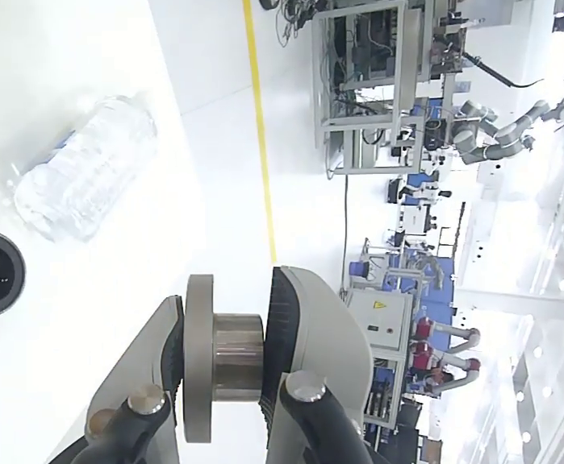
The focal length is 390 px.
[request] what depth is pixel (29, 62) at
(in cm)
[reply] 29.6 centimeters
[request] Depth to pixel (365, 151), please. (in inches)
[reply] 169.2 inches
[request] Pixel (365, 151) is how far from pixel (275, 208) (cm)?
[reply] 183.2 centimeters
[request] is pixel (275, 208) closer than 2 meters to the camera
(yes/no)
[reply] no
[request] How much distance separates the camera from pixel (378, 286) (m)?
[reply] 4.833 meters
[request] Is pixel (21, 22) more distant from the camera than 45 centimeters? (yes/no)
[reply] no
